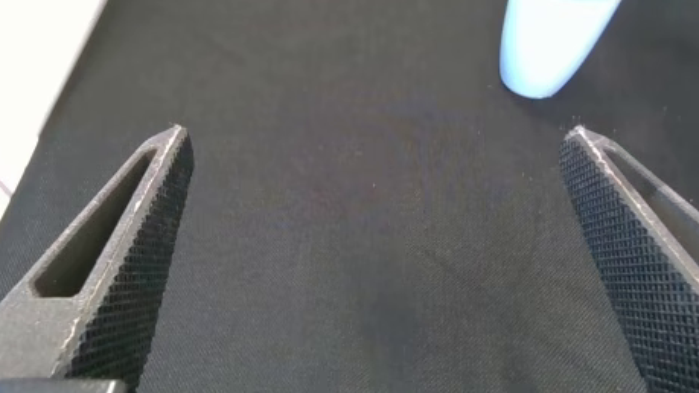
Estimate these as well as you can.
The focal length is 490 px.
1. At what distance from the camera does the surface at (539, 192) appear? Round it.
14 inches.
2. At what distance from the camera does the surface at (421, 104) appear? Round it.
16 inches.
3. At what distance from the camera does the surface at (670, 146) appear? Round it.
15 inches.
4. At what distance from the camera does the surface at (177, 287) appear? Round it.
12 inches.
